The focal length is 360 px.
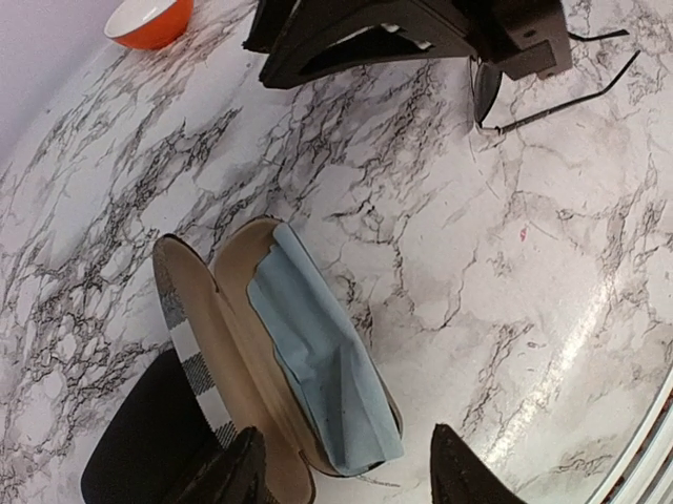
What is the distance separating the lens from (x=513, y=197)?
21.4 cm

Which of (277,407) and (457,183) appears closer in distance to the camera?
(277,407)

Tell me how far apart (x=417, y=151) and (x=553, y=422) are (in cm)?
19.7

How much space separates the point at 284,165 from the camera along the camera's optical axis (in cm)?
25.0

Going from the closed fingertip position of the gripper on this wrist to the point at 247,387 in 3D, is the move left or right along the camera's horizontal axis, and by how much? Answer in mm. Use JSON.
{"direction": "left", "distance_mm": 50}

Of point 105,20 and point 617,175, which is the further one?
point 105,20

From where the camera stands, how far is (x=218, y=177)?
0.257 meters

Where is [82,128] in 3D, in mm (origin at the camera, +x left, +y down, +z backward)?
(304, -153, -320)

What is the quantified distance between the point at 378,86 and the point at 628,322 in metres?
0.251

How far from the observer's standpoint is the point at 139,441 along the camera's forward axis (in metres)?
0.172

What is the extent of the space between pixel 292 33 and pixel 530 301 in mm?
189

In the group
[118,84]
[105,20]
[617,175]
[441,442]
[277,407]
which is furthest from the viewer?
[105,20]

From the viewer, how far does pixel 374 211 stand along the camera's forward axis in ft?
0.746

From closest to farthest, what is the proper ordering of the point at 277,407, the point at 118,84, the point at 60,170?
the point at 277,407 → the point at 60,170 → the point at 118,84

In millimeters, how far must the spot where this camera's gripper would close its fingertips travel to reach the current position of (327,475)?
105

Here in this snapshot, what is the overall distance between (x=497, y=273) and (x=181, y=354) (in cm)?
17.9

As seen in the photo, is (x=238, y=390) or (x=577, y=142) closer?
(x=238, y=390)

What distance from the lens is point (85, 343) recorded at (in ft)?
0.781

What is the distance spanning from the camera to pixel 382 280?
0.214m

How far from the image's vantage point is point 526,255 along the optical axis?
7.98 inches

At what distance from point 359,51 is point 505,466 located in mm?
224

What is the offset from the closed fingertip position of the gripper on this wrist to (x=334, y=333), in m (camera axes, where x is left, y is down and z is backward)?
(0.005, -0.014, -0.093)

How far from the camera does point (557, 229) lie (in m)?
0.203

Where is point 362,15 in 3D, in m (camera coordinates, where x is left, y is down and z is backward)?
(-0.005, -0.065, -0.079)

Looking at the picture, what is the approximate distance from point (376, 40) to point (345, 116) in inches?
5.64

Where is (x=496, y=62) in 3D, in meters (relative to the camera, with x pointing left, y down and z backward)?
(-0.047, -0.060, -0.091)

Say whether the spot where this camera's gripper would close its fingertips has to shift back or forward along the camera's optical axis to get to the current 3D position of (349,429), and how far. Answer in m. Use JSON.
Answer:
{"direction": "forward", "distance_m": 0.068}
